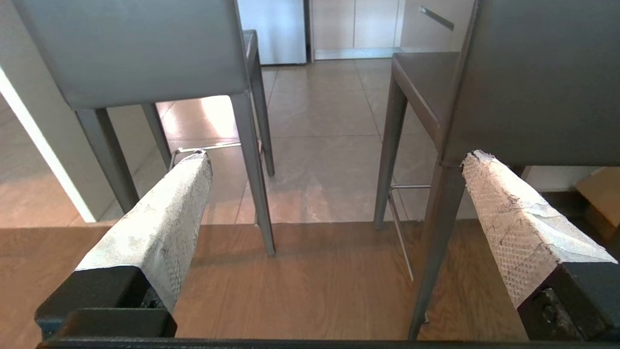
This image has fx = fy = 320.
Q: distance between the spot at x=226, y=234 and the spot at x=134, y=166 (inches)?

In the real scene, the spot at x=226, y=234 and the spot at x=134, y=166 are separated by 24.2 inches, point to point.

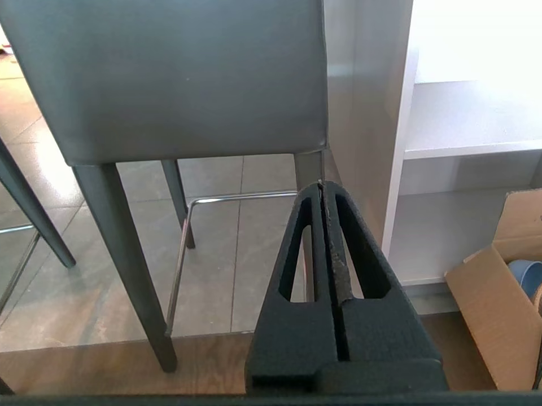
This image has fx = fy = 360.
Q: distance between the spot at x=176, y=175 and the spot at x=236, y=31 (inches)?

In the real scene, the spot at x=176, y=175 and the spot at x=236, y=31 are separated by 23.9 inches, point to point.

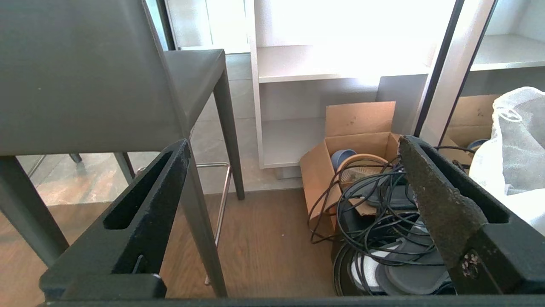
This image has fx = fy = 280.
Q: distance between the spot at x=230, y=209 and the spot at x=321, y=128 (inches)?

In the real scene, the spot at x=230, y=209 and the spot at x=321, y=128 are separated by 19.6 inches, point to point.

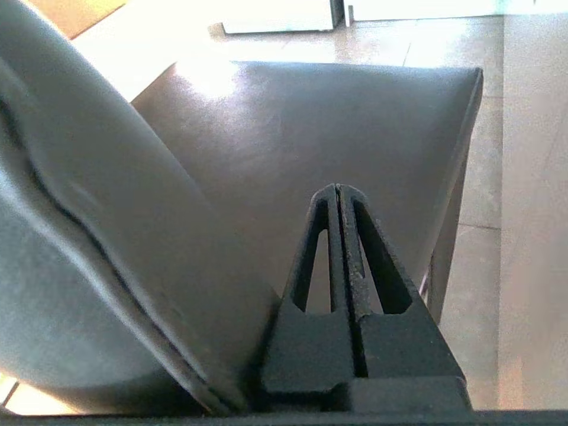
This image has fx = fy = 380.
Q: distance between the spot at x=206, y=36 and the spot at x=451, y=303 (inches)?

In the real scene, the spot at x=206, y=36 and the spot at x=451, y=303 are separated by 73.9 inches, point to point.

